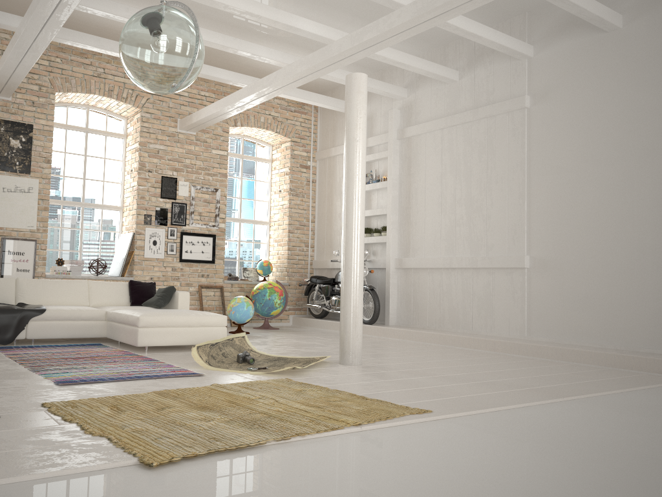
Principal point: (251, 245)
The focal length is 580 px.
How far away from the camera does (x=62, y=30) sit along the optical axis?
797 cm

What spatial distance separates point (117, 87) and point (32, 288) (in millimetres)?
3901

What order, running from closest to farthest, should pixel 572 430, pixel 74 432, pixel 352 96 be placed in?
pixel 74 432
pixel 572 430
pixel 352 96

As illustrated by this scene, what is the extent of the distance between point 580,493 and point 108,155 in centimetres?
915

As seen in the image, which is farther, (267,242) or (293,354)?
(267,242)

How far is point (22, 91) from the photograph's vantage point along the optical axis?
887 cm

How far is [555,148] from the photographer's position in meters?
7.71

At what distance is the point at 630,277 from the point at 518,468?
5.23 metres

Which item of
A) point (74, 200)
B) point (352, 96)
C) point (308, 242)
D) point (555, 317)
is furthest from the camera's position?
point (308, 242)

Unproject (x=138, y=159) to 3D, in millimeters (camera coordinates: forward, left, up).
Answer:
(9875, 1945, 1472)

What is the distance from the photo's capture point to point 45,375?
15.7 ft

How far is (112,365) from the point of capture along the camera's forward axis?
17.9 ft

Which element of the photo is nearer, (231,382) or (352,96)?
(231,382)

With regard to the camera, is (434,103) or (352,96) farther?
(434,103)

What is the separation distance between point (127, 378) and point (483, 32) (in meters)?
6.21

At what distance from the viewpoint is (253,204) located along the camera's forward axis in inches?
469

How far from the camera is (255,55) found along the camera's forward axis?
8.34 meters

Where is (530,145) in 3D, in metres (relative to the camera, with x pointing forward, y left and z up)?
(8.02, -3.88, 1.39)

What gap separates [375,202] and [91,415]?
26.1 ft

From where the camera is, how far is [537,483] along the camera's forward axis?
8.42 feet

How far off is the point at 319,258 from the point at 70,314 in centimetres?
594

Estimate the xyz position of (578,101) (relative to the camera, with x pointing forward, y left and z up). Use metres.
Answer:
(7.49, -4.25, 1.86)

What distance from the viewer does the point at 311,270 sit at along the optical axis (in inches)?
463
